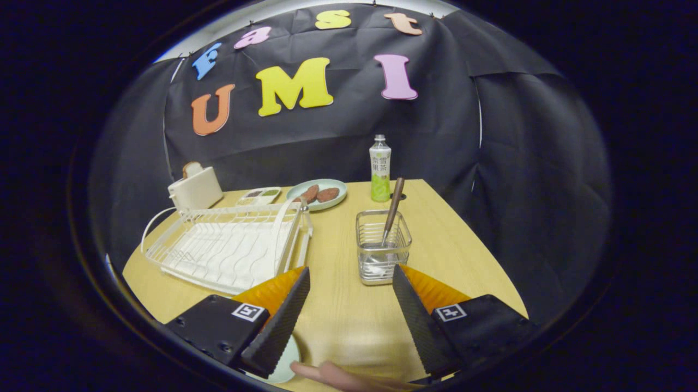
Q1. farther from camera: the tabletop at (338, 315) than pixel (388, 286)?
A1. No.

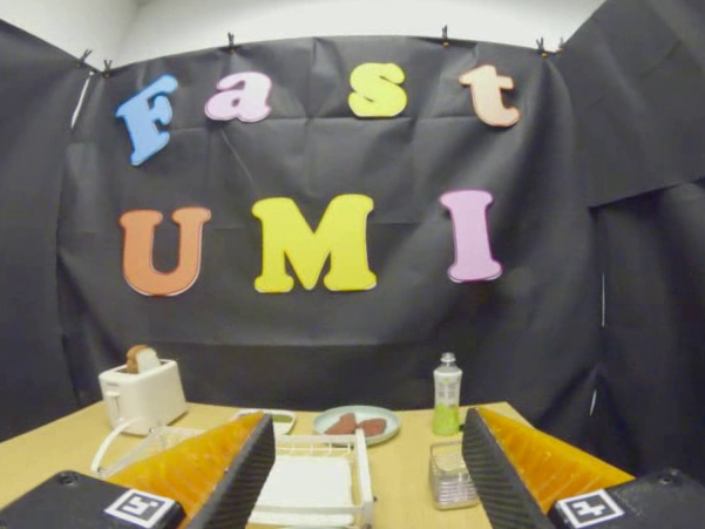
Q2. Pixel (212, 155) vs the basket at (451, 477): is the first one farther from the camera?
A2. Yes.

